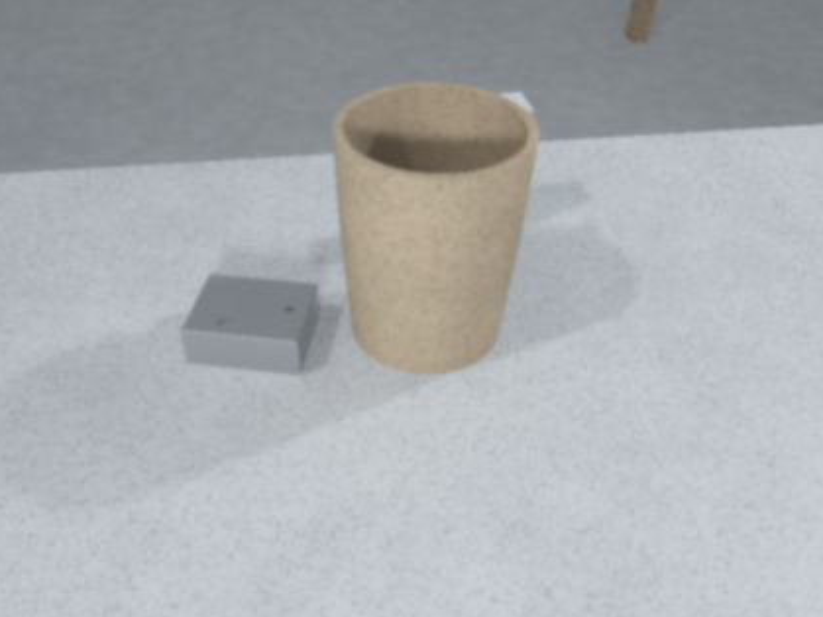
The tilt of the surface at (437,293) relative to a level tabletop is 87 deg.
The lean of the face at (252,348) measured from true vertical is 1 deg.
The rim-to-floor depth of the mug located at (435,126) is 112 mm.
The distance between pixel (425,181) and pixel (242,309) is 136 mm.
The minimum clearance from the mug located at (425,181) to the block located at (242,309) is 17 mm.
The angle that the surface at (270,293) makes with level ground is 0 deg.
